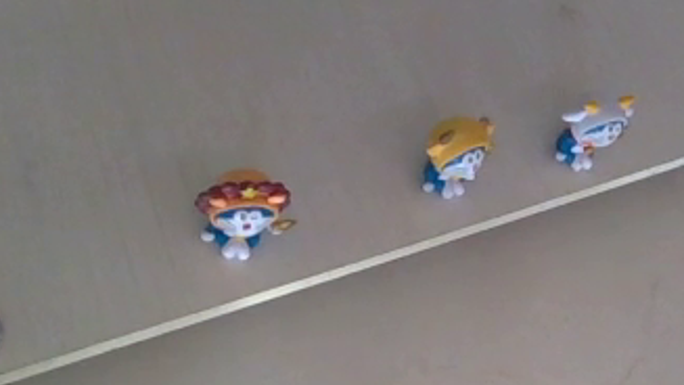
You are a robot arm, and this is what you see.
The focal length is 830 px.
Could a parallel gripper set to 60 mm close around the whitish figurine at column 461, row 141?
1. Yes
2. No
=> 1
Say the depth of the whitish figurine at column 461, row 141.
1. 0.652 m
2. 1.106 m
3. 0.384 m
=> 3
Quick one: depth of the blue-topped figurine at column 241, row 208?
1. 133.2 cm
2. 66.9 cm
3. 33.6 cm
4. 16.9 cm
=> 3
